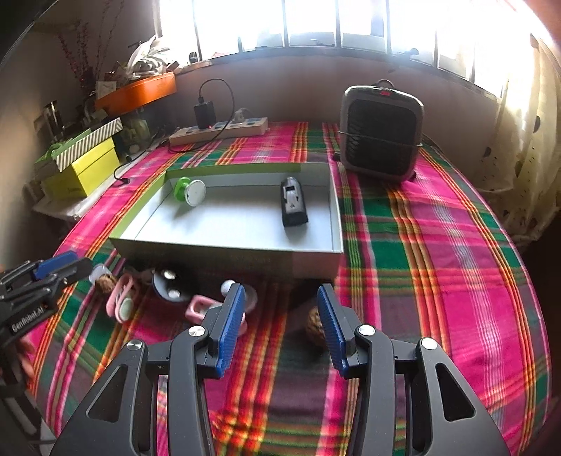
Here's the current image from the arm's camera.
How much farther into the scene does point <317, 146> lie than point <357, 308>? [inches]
9.1 in
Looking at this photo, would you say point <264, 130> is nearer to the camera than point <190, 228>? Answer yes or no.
No
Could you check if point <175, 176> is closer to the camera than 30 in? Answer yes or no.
Yes
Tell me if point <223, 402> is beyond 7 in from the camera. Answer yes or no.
No
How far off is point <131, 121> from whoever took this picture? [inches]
18.5 in
